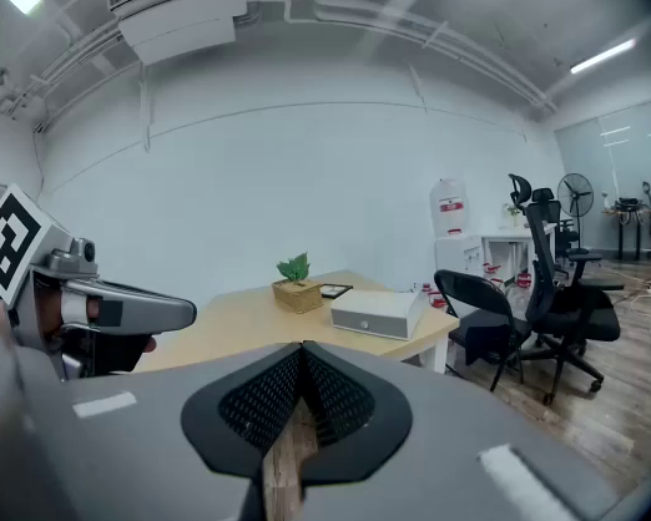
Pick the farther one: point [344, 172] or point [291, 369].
point [344, 172]
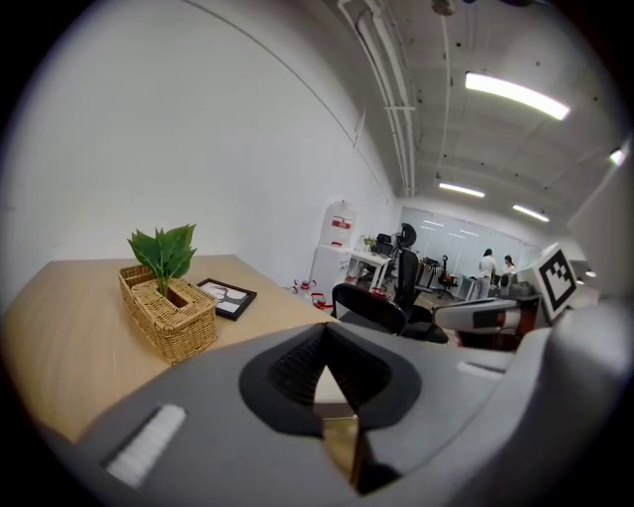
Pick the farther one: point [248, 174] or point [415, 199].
point [415, 199]
